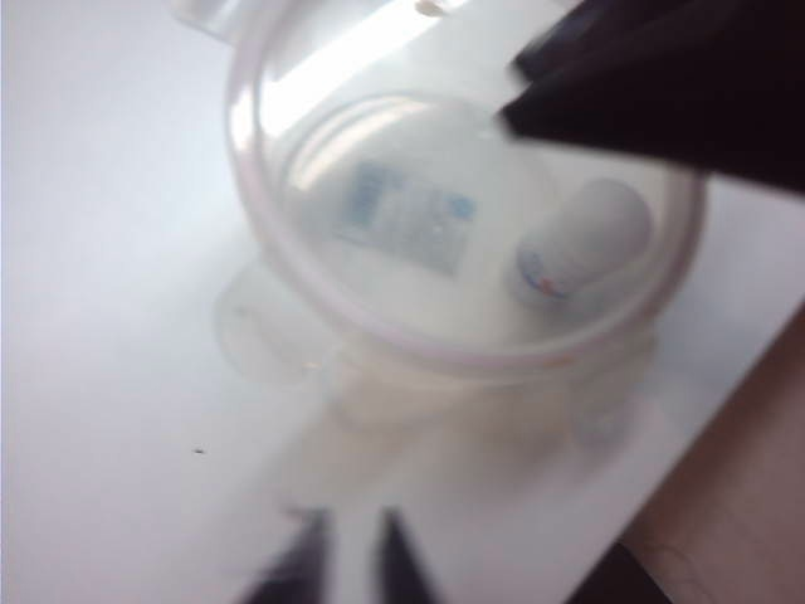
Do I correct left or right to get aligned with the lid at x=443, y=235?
Right

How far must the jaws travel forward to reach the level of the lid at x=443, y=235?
~177 mm

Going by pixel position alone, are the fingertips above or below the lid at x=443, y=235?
Below

